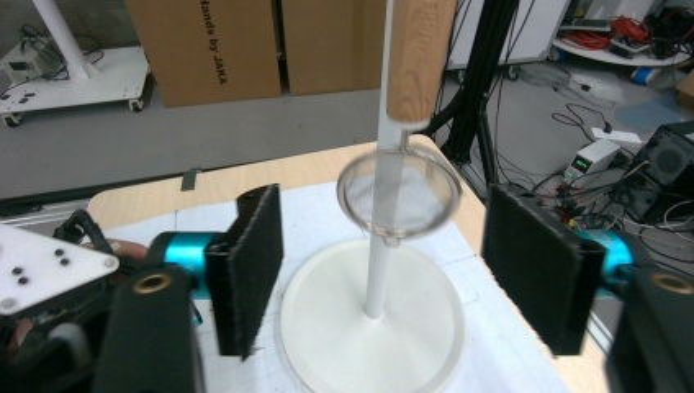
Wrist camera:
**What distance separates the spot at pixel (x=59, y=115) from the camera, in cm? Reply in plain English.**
From the lens, the spot at pixel (x=59, y=115) is about 177.3 centimeters away.

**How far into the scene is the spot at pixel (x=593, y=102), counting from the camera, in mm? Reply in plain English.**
In camera coordinates, the spot at pixel (x=593, y=102) has a depth of 2013 millimeters.

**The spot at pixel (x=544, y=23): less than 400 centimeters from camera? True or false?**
true

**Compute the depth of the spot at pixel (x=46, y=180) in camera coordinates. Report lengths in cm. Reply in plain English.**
Along the camera's viewing axis, the spot at pixel (x=46, y=180) is 145.0 centimeters out.

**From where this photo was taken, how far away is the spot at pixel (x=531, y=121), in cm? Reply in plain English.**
In this image, the depth of the spot at pixel (x=531, y=121) is roughly 186.4 centimeters.

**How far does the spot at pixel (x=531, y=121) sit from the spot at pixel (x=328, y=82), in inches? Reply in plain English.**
A straight line from the spot at pixel (x=328, y=82) to the spot at pixel (x=531, y=121) would be 43.1 inches long.

